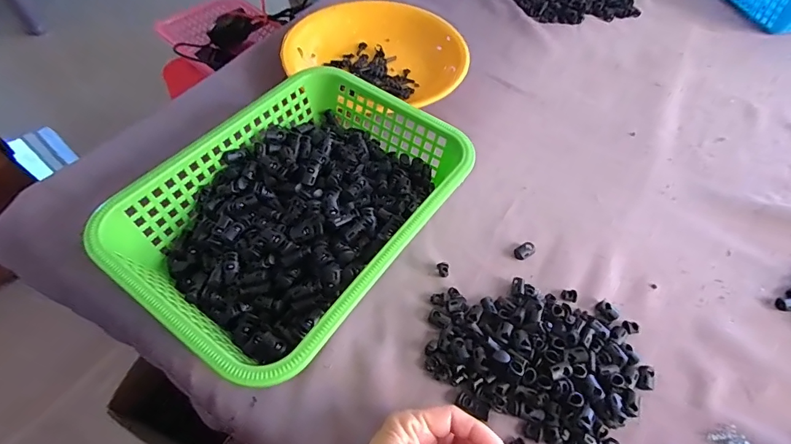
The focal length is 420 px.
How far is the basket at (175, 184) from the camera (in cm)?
39.8
